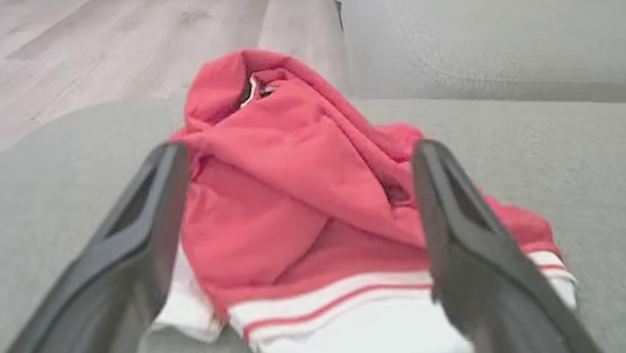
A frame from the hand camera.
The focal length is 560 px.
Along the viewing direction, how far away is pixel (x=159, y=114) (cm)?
46.5

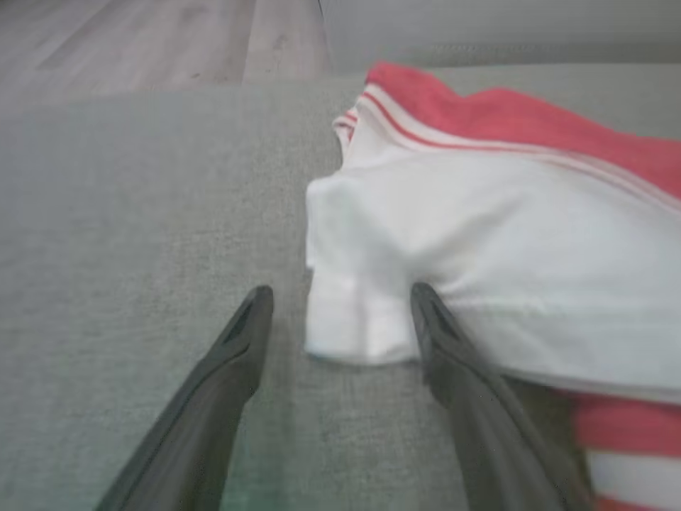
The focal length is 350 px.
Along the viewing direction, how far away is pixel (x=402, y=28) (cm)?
41.4

